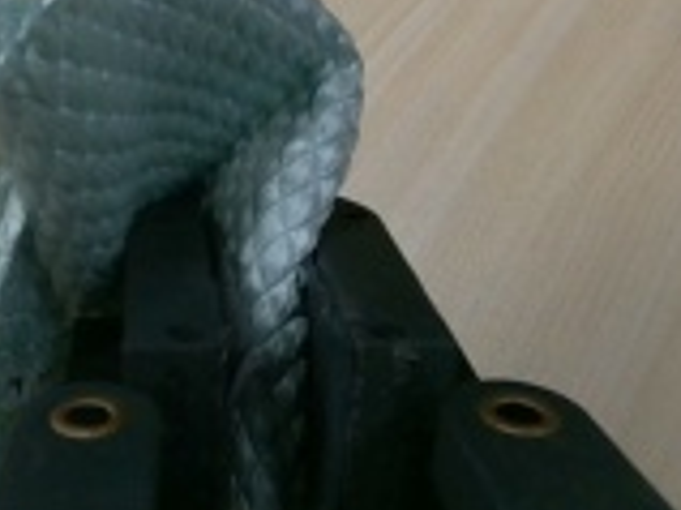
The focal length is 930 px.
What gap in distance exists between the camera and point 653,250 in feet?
0.75

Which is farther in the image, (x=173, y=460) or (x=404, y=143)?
(x=404, y=143)

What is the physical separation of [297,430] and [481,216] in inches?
5.96

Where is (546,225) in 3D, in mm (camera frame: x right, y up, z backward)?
(47, 8, -233)

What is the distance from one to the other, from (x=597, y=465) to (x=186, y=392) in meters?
0.03

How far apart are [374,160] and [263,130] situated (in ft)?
0.47

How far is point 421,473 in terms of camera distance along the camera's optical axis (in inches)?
3.11

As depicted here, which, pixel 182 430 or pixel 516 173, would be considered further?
pixel 516 173

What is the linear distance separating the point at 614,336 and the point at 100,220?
151 mm

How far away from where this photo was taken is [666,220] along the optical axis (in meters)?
0.23

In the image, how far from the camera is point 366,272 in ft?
0.29

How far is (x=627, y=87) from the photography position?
0.26 metres

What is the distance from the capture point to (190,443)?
7.7 centimetres

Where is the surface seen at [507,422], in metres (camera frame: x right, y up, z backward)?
(0.012, -0.012, -0.073)

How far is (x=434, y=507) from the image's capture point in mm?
78

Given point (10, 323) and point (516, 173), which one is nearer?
point (10, 323)

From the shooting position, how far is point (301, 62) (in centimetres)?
9.8

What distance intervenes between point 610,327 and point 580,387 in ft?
0.05

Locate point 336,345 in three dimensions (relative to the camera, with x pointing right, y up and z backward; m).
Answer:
(-0.001, -0.008, -0.082)

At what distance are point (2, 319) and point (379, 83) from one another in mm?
182

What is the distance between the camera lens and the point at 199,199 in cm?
10.3
